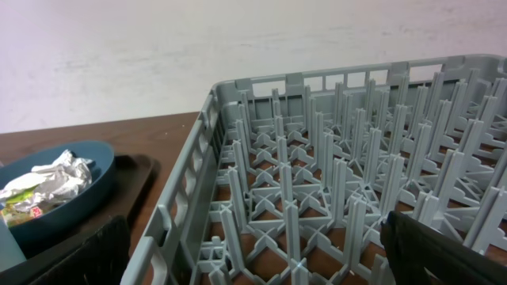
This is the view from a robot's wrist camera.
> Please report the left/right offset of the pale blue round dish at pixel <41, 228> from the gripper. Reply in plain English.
The left/right gap between the gripper fingers and the pale blue round dish at pixel <41, 228> measures 9.8 inches left.
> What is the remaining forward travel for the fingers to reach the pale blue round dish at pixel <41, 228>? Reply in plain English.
Looking down the gripper's axis, the fingertips are behind the pale blue round dish at pixel <41, 228> by 6.2 inches.
